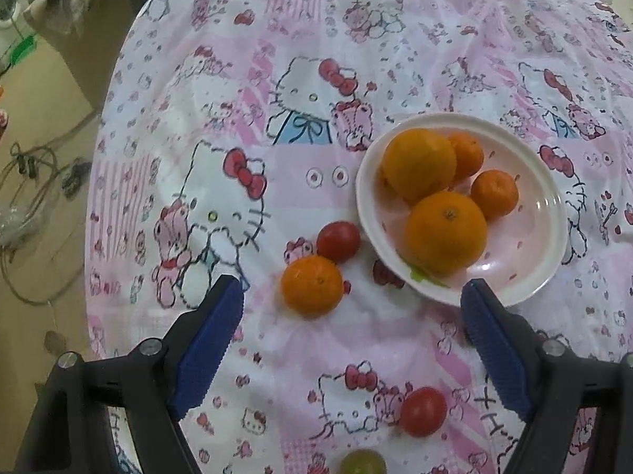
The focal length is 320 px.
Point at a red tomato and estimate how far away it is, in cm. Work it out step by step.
Position in the image: (338, 240)
Edges: (316, 242), (359, 242)
Apparent size = 359 - 316 = 43 px
Actual size: about 3.2 cm
Depth = focal length * actual size / apparent size = 320 * 3.2 / 43 = 23.8 cm
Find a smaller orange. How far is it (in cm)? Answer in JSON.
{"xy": [493, 189], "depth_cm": 26.2}
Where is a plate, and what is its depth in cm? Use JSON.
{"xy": [525, 246], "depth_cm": 26.3}
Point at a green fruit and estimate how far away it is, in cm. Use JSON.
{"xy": [362, 468], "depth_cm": 14.7}
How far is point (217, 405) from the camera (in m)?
0.17
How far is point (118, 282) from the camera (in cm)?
22.0
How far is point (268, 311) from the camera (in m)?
0.21
